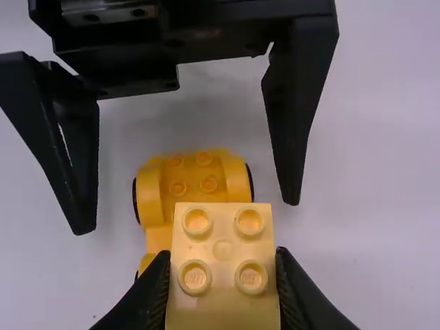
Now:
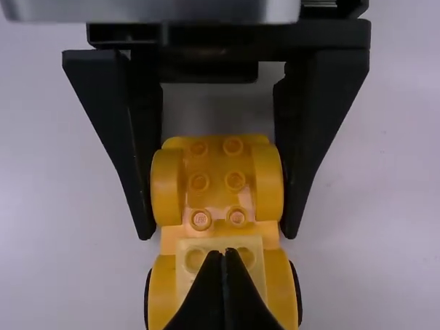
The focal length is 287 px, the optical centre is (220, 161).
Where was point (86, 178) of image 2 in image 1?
[37, 225]
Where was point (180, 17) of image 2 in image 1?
moved
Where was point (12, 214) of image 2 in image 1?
out of view
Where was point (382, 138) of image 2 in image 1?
hidden
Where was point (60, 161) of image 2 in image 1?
[13, 212]
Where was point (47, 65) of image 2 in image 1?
[10, 132]
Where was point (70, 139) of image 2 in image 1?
[25, 192]
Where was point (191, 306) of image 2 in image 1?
on the gripper
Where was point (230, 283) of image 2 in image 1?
on the gripper
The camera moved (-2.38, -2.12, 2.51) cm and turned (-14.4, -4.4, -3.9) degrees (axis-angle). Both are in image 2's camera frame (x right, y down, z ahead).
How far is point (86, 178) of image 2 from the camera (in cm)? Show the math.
Same point in image 1: (37, 225)
Lens distortion: small
Without the rotation = (37, 225) rotated by (14.4, 4.4, 3.9) degrees = (68, 140)
Disparity in y = 140 - 178 = -38 px
Pixels from centre = 140 - 161 = -21 px
Depth = (focal length * move down - pixels from centre * move ahead) / disparity = (287 * (-2.12) - (-21) * 2.51) / (-38) = (-608.44 - (-52.71)) / (-38) = -555.73 / (-38) = 14.6 cm
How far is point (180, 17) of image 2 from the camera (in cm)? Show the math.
Same point in image 1: it moved, so can't triangulate
Depth: about 5.2 cm
